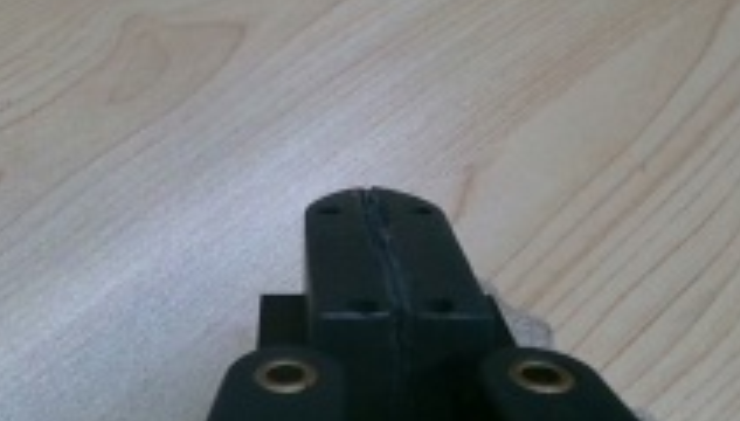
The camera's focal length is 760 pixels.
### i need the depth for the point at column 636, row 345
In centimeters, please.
The point at column 636, row 345 sits about 16.6 centimeters away.

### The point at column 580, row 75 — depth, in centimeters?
20.0 centimeters, roughly.

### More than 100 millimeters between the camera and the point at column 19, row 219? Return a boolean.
true

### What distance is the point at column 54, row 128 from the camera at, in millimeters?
About 158 millimeters.

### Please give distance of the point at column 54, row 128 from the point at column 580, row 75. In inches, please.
Close to 5.1 inches.

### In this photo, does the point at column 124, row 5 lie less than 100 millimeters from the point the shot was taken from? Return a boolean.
false

